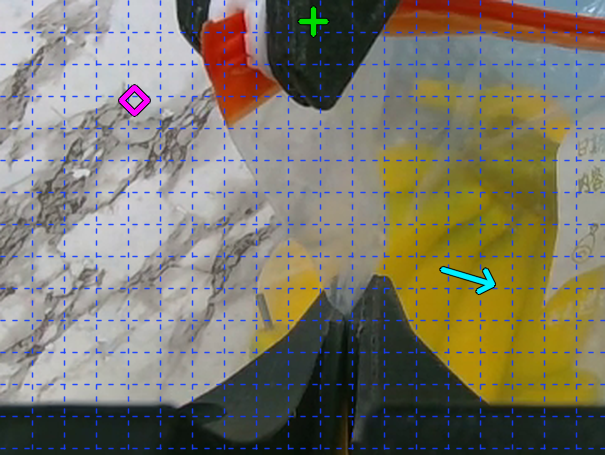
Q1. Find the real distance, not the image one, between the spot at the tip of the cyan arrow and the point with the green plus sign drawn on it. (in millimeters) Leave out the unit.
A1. 224

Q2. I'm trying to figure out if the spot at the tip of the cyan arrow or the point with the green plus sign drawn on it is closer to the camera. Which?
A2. point with the green plus sign drawn on it

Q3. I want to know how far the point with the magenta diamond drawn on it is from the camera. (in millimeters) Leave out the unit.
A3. 377

